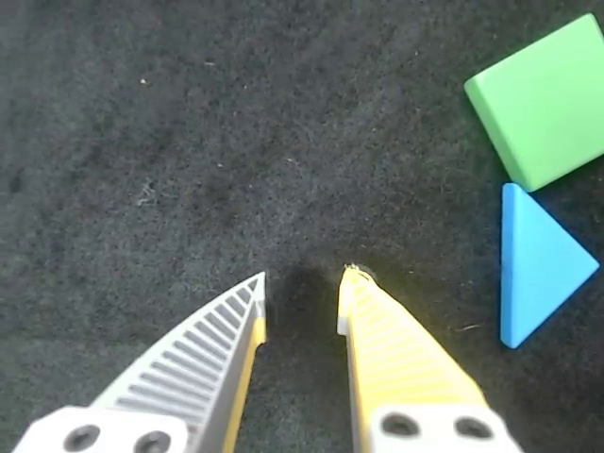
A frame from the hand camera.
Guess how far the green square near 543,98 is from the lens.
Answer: 11.3 centimeters
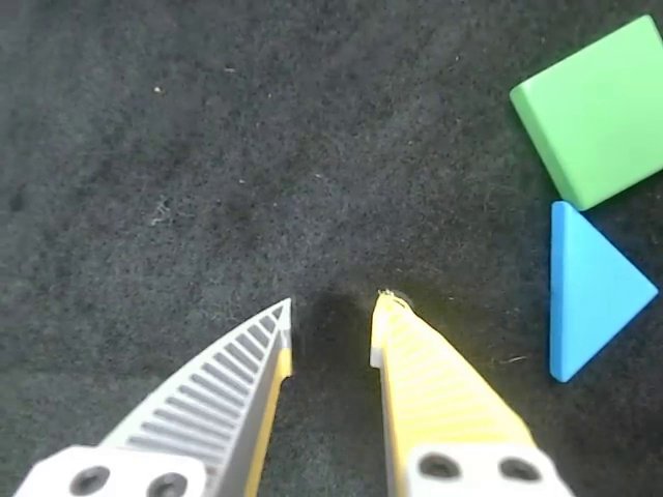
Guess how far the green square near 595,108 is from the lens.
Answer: 11.3 centimeters
